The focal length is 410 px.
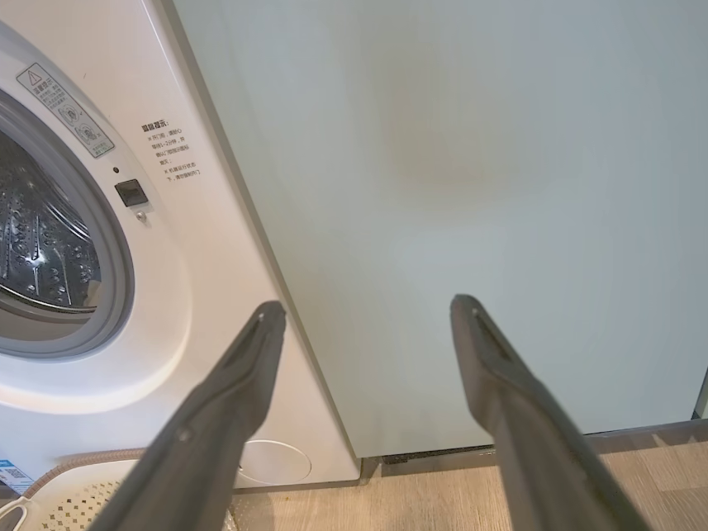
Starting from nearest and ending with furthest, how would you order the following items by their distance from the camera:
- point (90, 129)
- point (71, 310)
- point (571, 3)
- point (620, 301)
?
point (571, 3), point (90, 129), point (620, 301), point (71, 310)

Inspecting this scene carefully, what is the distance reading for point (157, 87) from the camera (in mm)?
295

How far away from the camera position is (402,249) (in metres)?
0.357

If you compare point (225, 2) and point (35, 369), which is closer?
point (225, 2)

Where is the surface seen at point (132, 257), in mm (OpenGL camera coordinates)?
(-221, 8, -407)

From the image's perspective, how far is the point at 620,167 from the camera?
1.001 feet

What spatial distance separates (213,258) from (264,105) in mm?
151

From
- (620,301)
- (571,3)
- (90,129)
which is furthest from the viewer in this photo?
(620,301)

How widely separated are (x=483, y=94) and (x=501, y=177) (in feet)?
0.221

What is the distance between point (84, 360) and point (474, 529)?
53.4cm

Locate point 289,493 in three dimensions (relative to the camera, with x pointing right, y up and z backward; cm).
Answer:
(-9.6, -34.6, -60.9)

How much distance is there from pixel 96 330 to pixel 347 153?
0.366 meters

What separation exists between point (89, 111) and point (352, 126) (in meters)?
0.217

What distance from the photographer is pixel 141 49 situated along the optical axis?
0.282 metres

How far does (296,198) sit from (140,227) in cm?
16.3

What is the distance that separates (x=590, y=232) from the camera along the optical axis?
337mm

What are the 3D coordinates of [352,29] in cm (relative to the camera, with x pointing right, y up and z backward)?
(-0.1, 15.9, -26.6)

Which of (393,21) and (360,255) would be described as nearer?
(393,21)

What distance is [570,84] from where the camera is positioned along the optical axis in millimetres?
276

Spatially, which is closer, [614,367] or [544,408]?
[544,408]

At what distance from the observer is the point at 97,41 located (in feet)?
0.920

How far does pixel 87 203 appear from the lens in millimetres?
371

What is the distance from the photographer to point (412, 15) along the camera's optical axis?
10.18 inches
